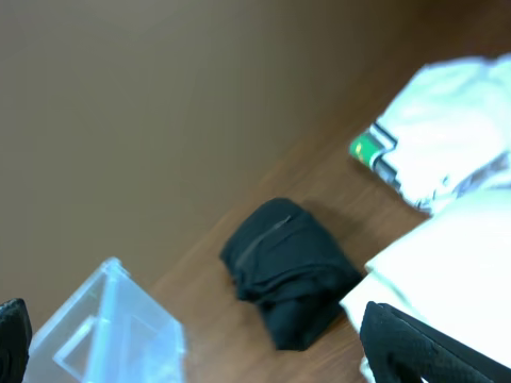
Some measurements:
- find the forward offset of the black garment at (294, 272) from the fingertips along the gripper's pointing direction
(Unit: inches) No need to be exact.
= 7
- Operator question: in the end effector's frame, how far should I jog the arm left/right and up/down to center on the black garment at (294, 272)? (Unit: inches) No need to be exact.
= right: 3; down: 5
